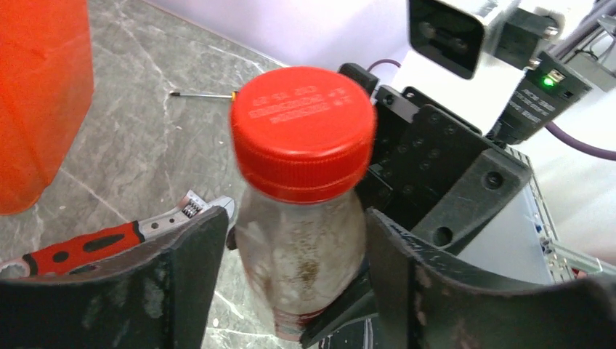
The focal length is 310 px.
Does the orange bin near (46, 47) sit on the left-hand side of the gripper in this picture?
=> Yep.
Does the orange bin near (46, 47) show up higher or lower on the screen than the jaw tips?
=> In the image, the orange bin near (46, 47) appears higher than the jaw tips.
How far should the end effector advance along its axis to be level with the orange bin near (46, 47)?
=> That'd be 190 mm.
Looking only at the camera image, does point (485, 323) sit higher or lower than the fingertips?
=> Point (485, 323) is lower in the camera image.
